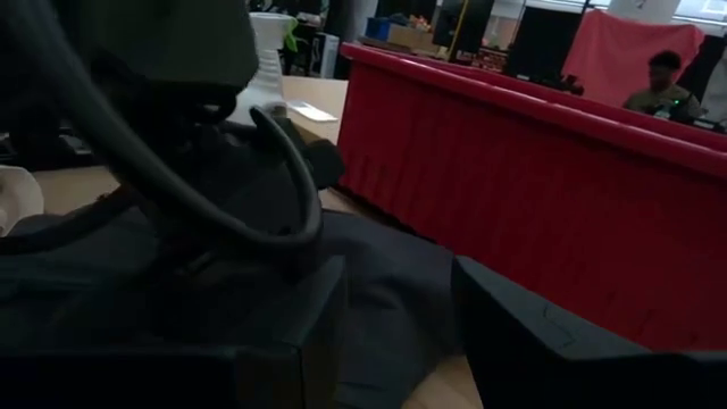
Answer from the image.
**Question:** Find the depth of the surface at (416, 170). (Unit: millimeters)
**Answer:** From the lens, the surface at (416, 170) is about 473 mm away.

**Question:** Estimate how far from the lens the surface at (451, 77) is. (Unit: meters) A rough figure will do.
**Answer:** Measured from the camera, the surface at (451, 77) is 0.40 m away.

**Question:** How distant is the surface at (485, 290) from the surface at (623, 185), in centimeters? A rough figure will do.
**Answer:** In the real scene, the surface at (623, 185) and the surface at (485, 290) are separated by 31 cm, point to point.

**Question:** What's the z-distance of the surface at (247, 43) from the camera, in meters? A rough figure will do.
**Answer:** The distance from the camera to the surface at (247, 43) is 0.16 m.

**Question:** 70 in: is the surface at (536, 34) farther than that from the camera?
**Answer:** Yes

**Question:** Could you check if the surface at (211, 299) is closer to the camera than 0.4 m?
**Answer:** Yes

